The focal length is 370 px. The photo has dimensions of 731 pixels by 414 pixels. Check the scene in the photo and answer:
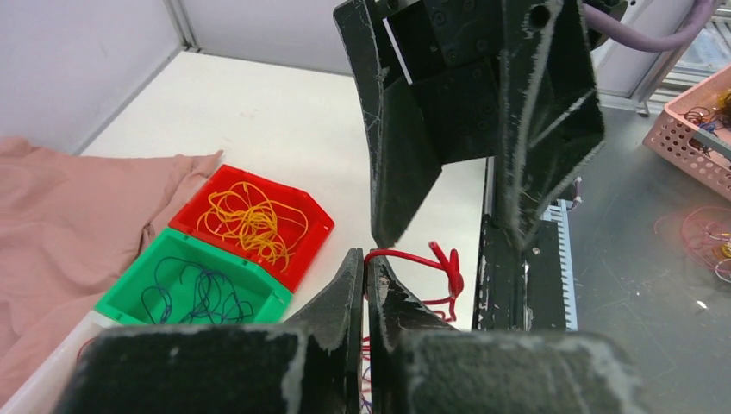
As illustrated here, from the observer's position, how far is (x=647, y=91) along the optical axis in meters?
0.751

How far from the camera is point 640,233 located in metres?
0.571

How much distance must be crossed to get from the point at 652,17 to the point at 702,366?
1.881ft

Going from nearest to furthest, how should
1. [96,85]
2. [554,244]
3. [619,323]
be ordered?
[619,323] < [554,244] < [96,85]

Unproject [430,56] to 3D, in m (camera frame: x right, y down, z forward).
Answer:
(0.031, -0.078, 0.192)

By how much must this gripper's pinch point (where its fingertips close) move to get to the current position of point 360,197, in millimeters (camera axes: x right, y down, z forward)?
(-15, -37, 458)

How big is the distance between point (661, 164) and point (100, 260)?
91.6cm

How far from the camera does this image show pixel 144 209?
0.553m

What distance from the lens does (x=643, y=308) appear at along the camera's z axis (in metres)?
0.500

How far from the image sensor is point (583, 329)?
482 mm

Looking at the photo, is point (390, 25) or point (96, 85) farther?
point (96, 85)

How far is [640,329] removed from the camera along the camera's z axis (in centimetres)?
48.3

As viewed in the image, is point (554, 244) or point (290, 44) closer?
point (554, 244)

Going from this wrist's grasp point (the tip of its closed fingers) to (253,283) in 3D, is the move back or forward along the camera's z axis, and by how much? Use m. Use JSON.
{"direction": "forward", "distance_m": 0.321}

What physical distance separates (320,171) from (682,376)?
22.41 inches

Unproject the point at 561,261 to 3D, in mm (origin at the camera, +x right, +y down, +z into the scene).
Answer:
(277, 78, 539)

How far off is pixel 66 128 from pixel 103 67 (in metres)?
0.138

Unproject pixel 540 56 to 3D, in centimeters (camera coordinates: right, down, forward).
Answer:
(5.9, -5.3, 12.9)

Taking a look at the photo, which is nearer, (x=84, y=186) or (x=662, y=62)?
(x=84, y=186)

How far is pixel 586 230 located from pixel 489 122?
1.562ft

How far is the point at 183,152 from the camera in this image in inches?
25.96

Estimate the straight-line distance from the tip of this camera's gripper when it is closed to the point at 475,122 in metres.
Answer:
0.096

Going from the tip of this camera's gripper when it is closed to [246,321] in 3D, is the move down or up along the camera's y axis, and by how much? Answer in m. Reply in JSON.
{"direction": "down", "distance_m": 0.127}

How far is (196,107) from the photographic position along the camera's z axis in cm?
73.1

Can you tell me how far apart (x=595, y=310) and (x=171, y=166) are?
2.215 ft

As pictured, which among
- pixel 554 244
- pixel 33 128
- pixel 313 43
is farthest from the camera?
pixel 313 43

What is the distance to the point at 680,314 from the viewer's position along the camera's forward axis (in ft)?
1.625
